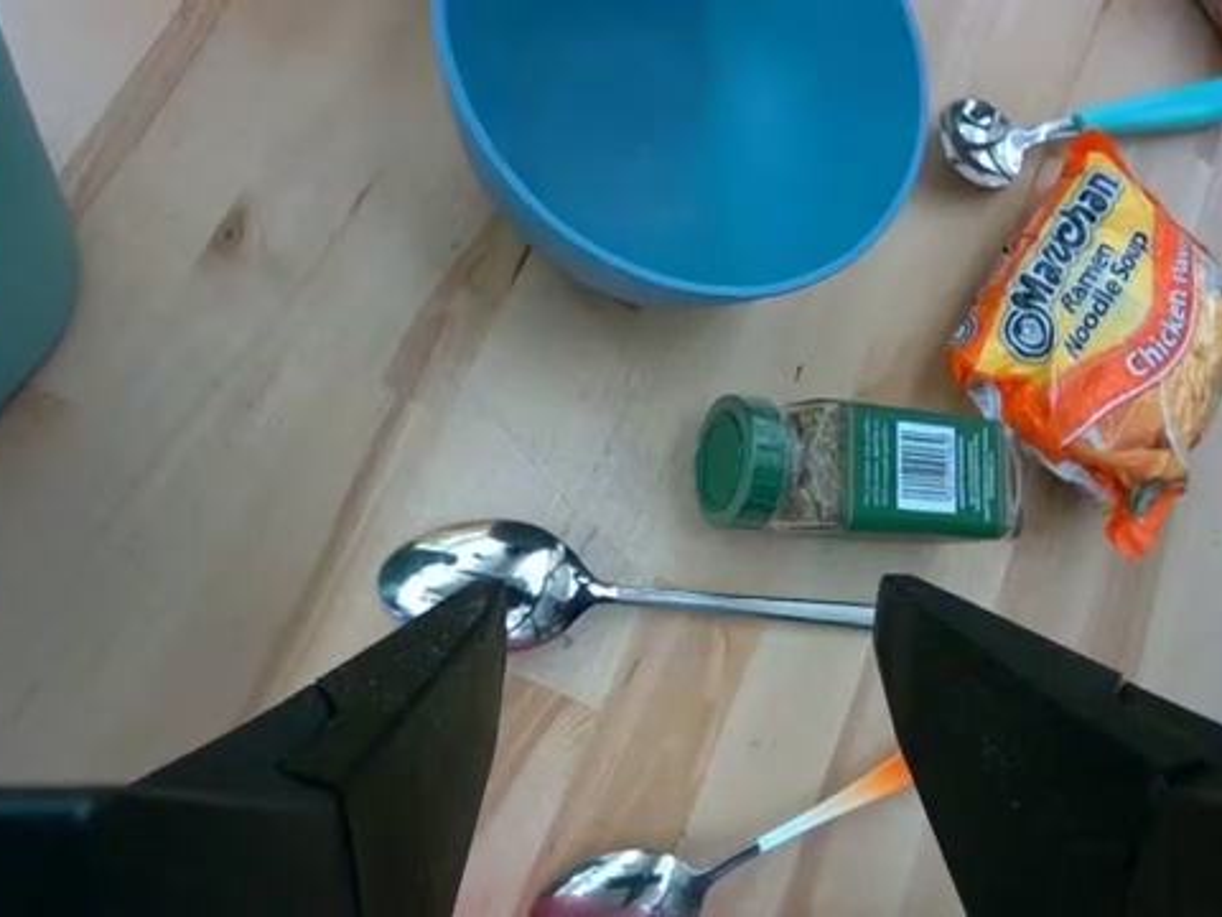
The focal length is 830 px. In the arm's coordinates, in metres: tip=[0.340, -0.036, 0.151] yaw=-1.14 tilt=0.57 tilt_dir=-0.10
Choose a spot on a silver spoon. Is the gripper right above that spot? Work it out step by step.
Silver spoon: at (497, 548)
Where the gripper would land: (497, 591)
Gap right in the image ≈ 0.000 m
Gap up in the image ≈ 0.013 m
Image right, in the arm's axes = (cos(yaw), sin(yaw)) = (cos(-1.14), sin(-1.14)) = (0.418, -0.909)
Image up, in the arm's axes = (-sin(yaw), cos(yaw)) = (0.909, 0.418)
Move = gap right · image right + gap up · image up = 0.000 · (0.418, -0.909) + 0.013 · (0.909, 0.418) = (0.012, 0.005) m
New position = tip + move = (0.340, -0.036) + (0.012, 0.005) = (0.352, -0.031) m
Distance to move = √(0.012² + 0.005²) = 0.013 m
Lined up (within 0.02 m)? 0.013 < 0.02, so yes
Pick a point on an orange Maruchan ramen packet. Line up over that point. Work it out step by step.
Orange Maruchan ramen packet: at (1103, 340)
Where the gripper would land: (497, 591)
Gap right in the image ≈ 0.219 m
Gap up in the image ≈ 0.092 m
Image right, in the arm's axes = (cos(yaw), sin(yaw)) = (cos(-1.14), sin(-1.14)) = (0.418, -0.909)
Image up, in the arm's axes = (-sin(yaw), cos(yaw)) = (0.909, 0.418)
Move = gap right · image right + gap up · image up = 0.219 · (0.418, -0.909) + 0.092 · (0.909, 0.418) = (0.175, -0.161) m
New position = tip + move = (0.340, -0.036) + (0.175, -0.161) = (0.515, -0.197) m
Distance to move = √(0.175² + (-0.161)²) = 0.238 m
Lined up to begin with (within 0.02 m)? 0.238 ≥ 0.02, so no
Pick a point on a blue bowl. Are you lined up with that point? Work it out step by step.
Blue bowl: at (696, 128)
Where the gripper would land: (497, 591)
Gap right in the image ≈ 0.067 m
Gap up in the image ≈ 0.165 m
Image right, in the arm's axes = (cos(yaw), sin(yaw)) = (cos(-1.14), sin(-1.14)) = (0.418, -0.909)
Image up, in the arm's axes = (-sin(yaw), cos(yaw)) = (0.909, 0.418)
Move = gap right · image right + gap up · image up = 0.067 · (0.418, -0.909) + 0.165 · (0.909, 0.418) = (0.178, 0.008) m
New position = tip + move = (0.340, -0.036) + (0.178, 0.008) = (0.518, -0.028) m
Distance to move = √(0.178² + 0.008²) = 0.178 m
Lined up (within 0.02 m)? 0.178 ≥ 0.02, so no
